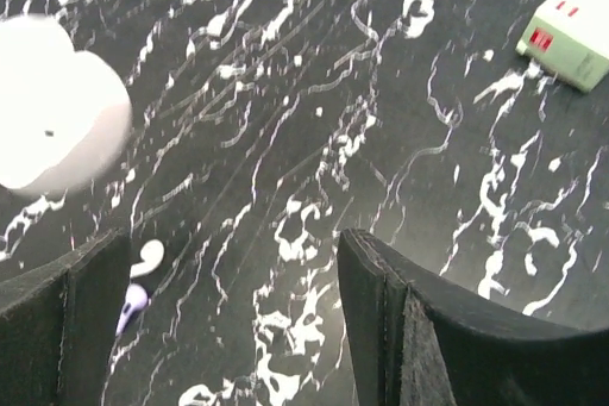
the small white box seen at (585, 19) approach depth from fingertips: 17 centimetres
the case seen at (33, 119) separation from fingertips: 7 centimetres
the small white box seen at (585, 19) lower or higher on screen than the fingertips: higher
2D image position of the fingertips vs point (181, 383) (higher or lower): higher
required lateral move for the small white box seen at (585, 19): right
